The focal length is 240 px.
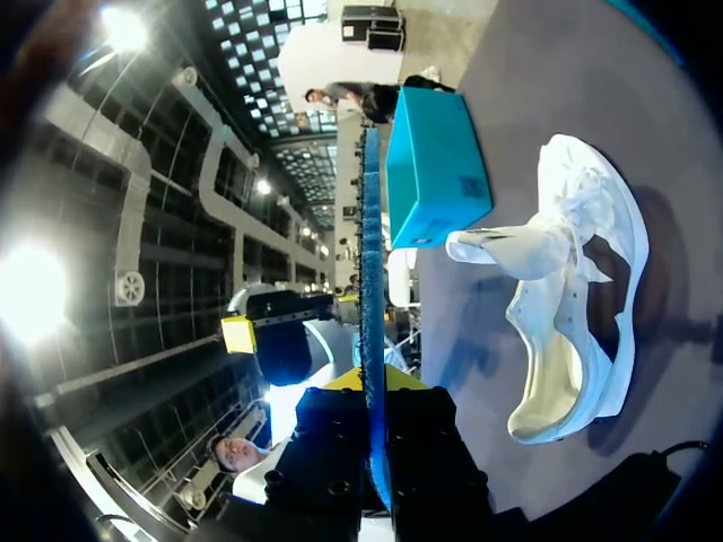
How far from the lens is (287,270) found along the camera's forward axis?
727.1 centimetres

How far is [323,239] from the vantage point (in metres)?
7.459

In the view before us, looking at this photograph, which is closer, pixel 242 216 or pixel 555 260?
pixel 555 260

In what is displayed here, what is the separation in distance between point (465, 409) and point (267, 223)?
300.41 inches

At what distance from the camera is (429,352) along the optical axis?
82.8 cm

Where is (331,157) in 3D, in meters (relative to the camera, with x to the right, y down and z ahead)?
(-1.414, -3.703, 6.585)

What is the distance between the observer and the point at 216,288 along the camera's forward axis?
191.78 inches

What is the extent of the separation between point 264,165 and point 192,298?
463.8 centimetres

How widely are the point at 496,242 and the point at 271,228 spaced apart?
7.777m

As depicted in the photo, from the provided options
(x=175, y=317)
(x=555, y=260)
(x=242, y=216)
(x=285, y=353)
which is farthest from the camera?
(x=242, y=216)

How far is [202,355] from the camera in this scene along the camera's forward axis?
4154 mm

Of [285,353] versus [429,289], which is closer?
[285,353]

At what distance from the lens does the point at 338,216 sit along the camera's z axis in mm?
6976

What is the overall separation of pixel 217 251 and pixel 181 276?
1.293m

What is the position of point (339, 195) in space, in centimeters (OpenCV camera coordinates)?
(-113.8, -244.8, 678.3)

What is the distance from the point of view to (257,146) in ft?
18.811

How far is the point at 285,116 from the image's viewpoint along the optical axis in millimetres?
5221
